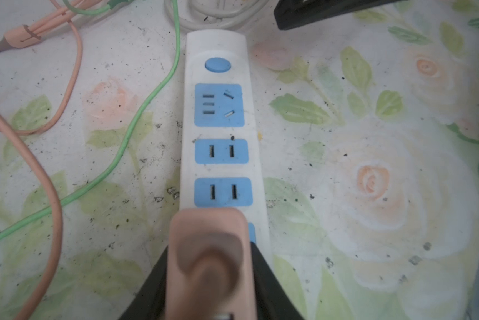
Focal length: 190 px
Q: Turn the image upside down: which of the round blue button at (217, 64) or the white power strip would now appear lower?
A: the round blue button
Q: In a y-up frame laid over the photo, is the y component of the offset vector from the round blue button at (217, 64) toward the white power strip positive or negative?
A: negative
